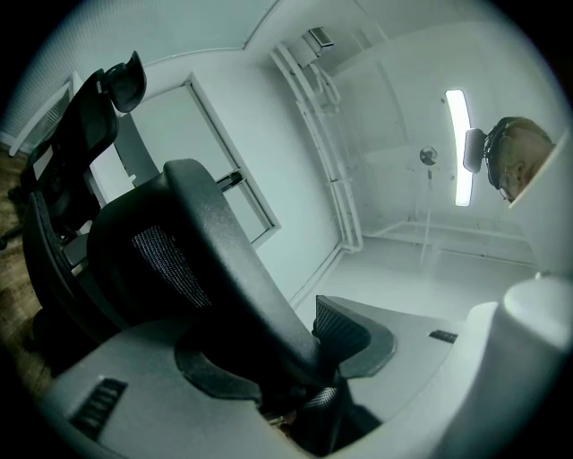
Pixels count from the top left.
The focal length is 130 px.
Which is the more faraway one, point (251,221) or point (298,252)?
Of point (251,221) and point (298,252), the more remote from the camera is point (298,252).
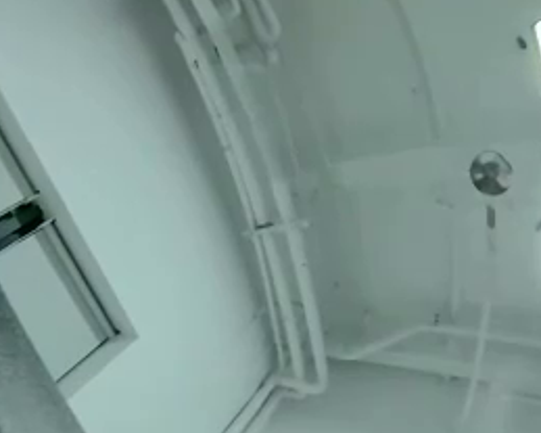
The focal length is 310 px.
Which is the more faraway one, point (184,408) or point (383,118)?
Of point (184,408) and point (383,118), the more remote from the camera is point (383,118).
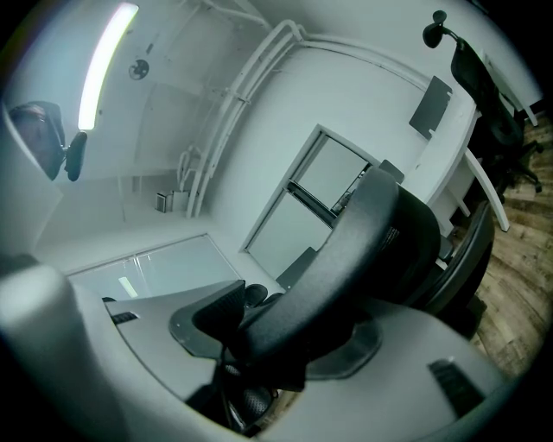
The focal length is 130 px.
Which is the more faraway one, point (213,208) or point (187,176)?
Of point (213,208) and point (187,176), the more remote from the camera is point (213,208).
